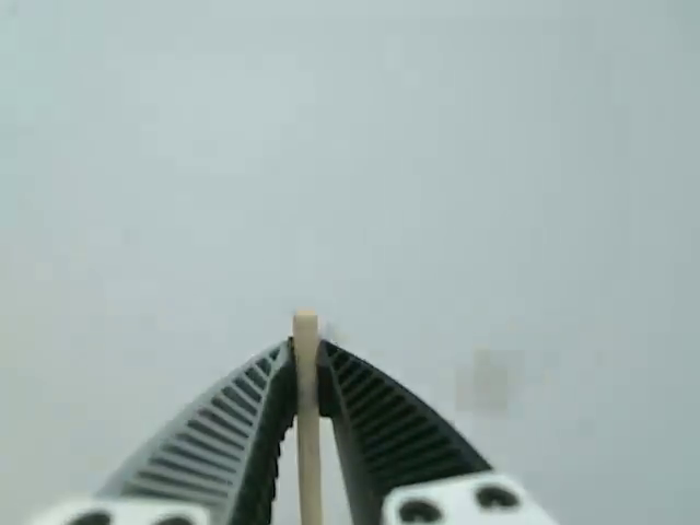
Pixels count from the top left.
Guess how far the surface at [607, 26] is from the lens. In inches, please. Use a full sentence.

The surface at [607, 26] is at a depth of 15.1 in.

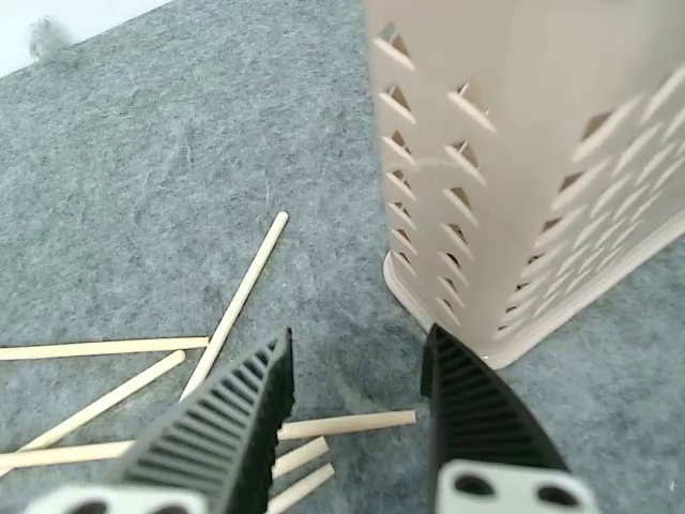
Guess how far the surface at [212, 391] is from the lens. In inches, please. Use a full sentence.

The surface at [212, 391] is at a depth of 3.9 in.

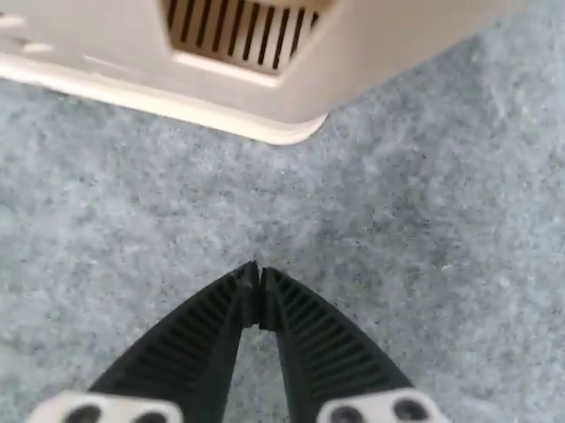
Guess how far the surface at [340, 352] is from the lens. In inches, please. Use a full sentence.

The surface at [340, 352] is at a depth of 3.6 in.

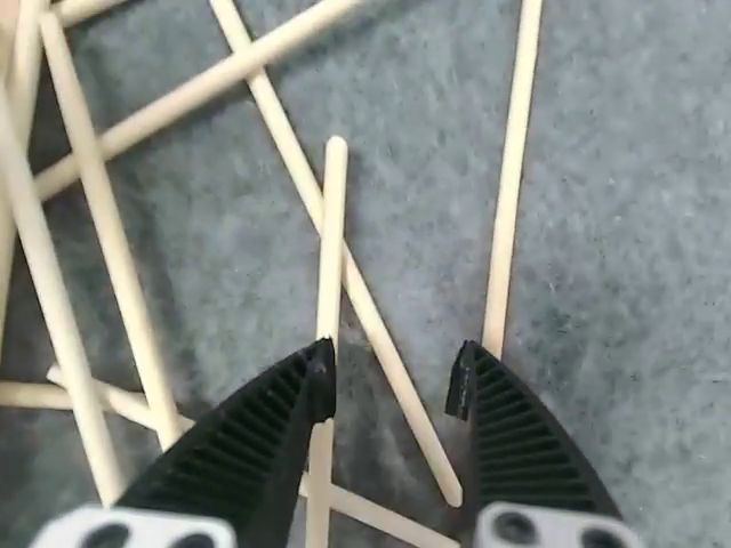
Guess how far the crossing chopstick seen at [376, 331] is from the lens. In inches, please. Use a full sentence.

The crossing chopstick seen at [376, 331] is at a depth of 5.9 in.

